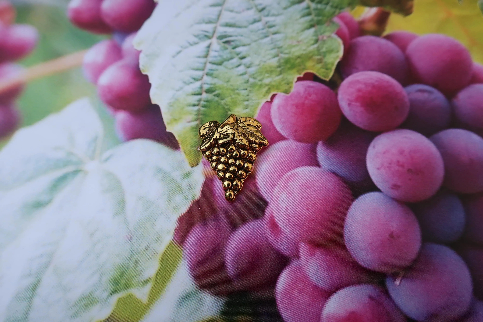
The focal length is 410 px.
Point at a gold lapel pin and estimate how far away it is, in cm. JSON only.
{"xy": [232, 150], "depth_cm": 11.5}
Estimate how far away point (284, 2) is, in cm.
11.7
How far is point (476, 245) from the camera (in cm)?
9.5
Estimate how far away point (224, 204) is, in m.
0.113
